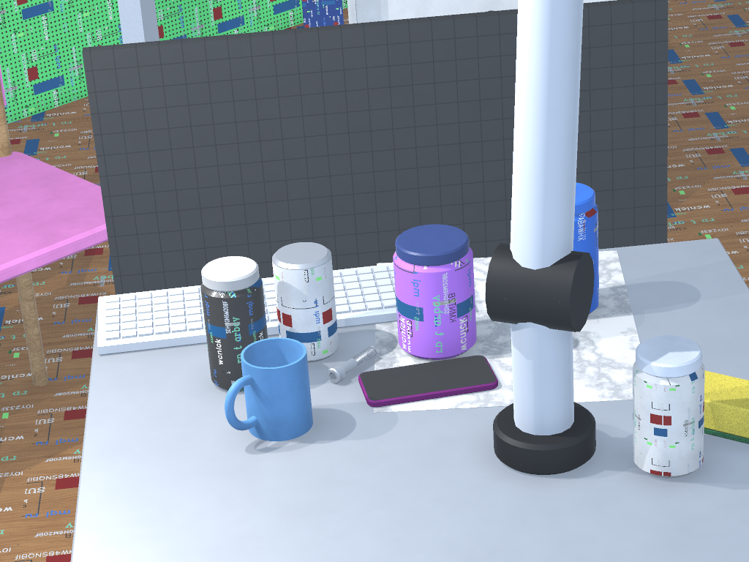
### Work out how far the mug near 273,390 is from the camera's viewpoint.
Roughly 1.94 m from the viewpoint.

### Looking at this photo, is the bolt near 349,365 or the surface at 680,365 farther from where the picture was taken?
the bolt near 349,365

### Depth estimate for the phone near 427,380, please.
Around 2.04 m.

